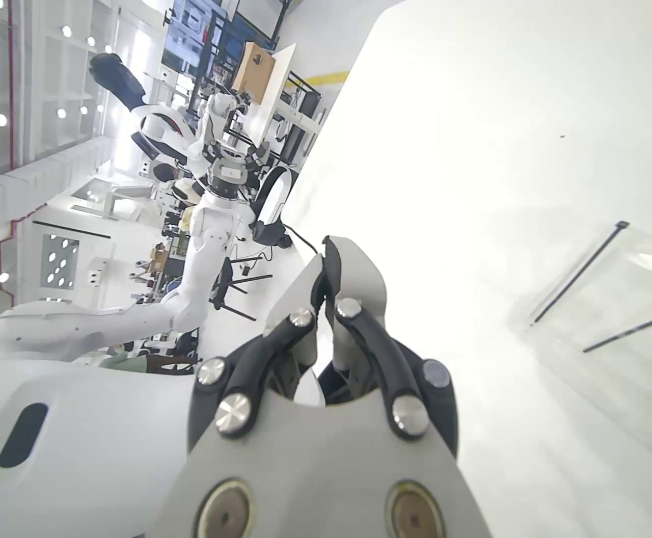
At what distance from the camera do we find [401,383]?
0.063m

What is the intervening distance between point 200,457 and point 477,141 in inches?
14.41

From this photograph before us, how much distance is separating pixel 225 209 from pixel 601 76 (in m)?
0.616

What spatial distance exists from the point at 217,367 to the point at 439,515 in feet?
0.210

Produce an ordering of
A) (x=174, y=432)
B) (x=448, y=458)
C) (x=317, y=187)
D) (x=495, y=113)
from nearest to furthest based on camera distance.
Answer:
(x=448, y=458)
(x=495, y=113)
(x=174, y=432)
(x=317, y=187)

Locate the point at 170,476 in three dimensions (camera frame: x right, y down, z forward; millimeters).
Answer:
(-237, 308, 311)

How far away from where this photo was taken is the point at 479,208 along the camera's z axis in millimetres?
271

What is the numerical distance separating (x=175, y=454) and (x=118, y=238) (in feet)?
15.782

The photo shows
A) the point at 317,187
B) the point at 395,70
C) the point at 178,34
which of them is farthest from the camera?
the point at 178,34

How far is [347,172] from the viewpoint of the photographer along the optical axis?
516mm

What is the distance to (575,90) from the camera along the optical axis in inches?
8.67

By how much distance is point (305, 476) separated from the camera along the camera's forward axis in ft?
0.157

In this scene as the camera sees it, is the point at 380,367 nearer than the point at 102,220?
Yes

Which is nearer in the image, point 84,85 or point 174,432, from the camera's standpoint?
point 174,432

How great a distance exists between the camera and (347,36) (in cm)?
218.6

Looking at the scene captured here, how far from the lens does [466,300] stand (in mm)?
259

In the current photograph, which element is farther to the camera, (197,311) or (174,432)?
(197,311)

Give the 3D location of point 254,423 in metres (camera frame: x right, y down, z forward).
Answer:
(-0.022, 0.042, 0.056)

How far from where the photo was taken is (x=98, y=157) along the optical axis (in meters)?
4.003

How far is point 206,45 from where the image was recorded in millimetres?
3406

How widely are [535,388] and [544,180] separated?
196mm

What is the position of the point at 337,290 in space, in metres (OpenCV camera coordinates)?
(-0.002, 0.016, 0.098)

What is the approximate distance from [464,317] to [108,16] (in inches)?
239.13
